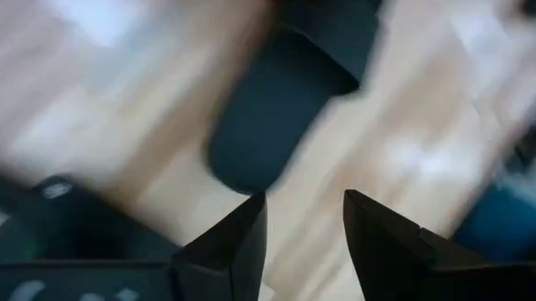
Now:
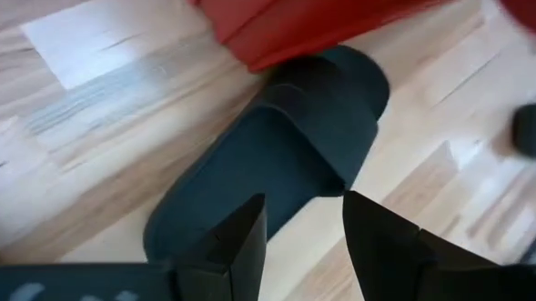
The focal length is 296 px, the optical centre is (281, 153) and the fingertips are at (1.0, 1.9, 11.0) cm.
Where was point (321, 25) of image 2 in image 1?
out of view
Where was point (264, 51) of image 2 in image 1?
out of view
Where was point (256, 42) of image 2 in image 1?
out of view
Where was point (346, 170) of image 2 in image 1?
[357, 69]
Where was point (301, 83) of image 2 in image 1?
out of view
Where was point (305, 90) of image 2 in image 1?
[318, 6]
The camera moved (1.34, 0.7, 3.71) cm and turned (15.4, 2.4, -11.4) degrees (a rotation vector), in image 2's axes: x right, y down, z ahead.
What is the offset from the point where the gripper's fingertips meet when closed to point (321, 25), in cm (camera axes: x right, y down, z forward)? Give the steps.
In image 1: out of view, so can't triangulate
Depth by eye ≈ 16.1 cm
Right of the camera = (x - centre x) × depth / focal length = (321 - 281) × 16.1 / 296 = 2.2 cm
Down from the camera = (y - centre y) × depth / focal length = (25 - 153) × 16.1 / 296 = -7.0 cm
Offset = (right, down, depth) - fingertips = (2.2, -7.0, 16.1) - (1.0, 1.9, 11.0) = (1.2, -8.9, 5.1) cm
Between the fingers? no
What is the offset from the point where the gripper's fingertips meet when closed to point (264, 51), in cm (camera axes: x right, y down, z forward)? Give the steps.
In image 1: out of view, so can't triangulate
Depth by eye ≈ 20.9 cm
Right of the camera = (x - centre x) × depth / focal length = (264 - 281) × 20.9 / 296 = -1.2 cm
Down from the camera = (y - centre y) × depth / focal length = (51 - 153) × 20.9 / 296 = -7.2 cm
Offset = (right, down, depth) - fingertips = (-1.2, -7.2, 20.9) - (1.0, 1.9, 11.0) = (-2.2, -9.1, 9.9) cm
Between the fingers? no
